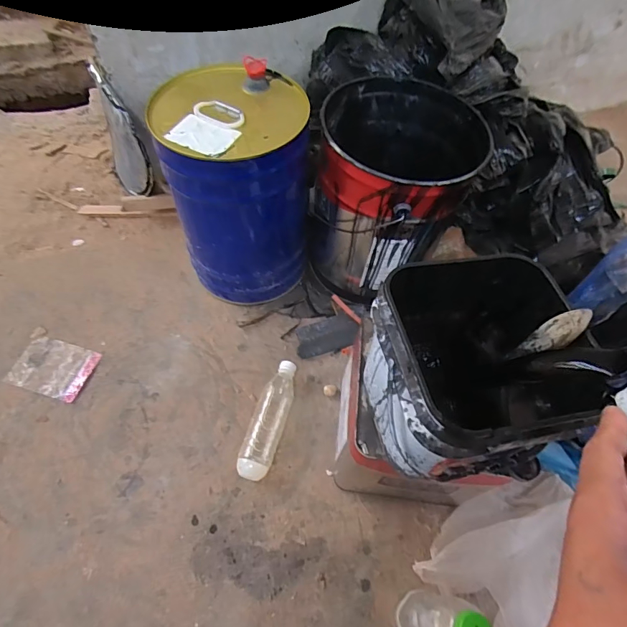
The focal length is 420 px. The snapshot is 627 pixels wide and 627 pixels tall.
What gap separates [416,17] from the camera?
746 mm

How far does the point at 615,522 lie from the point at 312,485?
58.6 cm

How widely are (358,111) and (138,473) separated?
77.8cm

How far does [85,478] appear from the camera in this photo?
0.702 meters

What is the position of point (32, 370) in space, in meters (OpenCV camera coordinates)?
(-0.536, 0.109, 0.794)

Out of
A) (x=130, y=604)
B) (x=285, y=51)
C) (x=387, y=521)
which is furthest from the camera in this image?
(x=285, y=51)

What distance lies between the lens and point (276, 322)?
2.941 ft

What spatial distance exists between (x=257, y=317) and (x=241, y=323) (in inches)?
1.48

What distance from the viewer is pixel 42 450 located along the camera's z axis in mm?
724

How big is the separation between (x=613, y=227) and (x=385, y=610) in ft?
3.231

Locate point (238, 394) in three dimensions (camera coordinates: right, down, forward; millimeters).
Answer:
(-145, 157, 803)

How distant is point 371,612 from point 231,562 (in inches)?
9.01

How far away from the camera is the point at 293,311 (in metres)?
0.914

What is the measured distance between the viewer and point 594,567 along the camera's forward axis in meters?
0.193

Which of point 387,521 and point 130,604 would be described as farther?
point 387,521

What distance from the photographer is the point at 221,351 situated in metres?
0.846

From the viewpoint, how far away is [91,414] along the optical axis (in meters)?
0.759

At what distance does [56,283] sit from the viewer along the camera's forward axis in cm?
89.0

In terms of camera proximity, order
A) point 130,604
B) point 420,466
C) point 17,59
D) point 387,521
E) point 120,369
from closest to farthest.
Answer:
1. point 420,466
2. point 130,604
3. point 387,521
4. point 120,369
5. point 17,59

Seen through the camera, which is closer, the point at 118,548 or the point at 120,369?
the point at 118,548

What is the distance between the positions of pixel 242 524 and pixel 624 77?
167.3cm

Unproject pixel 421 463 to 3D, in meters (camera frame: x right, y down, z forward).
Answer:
(0.122, 0.170, 0.470)

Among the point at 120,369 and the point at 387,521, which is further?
the point at 120,369
